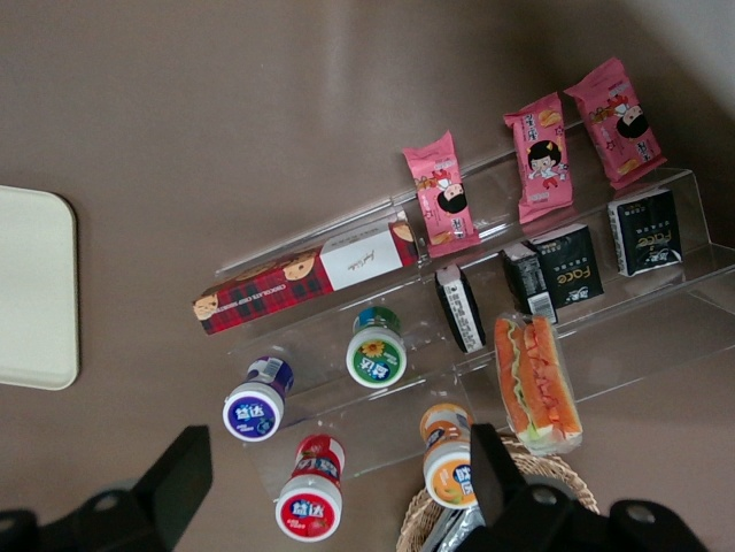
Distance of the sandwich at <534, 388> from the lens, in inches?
About 13.5 in.
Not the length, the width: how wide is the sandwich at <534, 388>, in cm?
About 5.0 cm.
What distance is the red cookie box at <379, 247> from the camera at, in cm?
About 43.5 cm.
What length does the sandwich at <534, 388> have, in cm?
About 11.1 cm.
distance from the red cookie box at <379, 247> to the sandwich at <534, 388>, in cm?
About 18.9 cm.
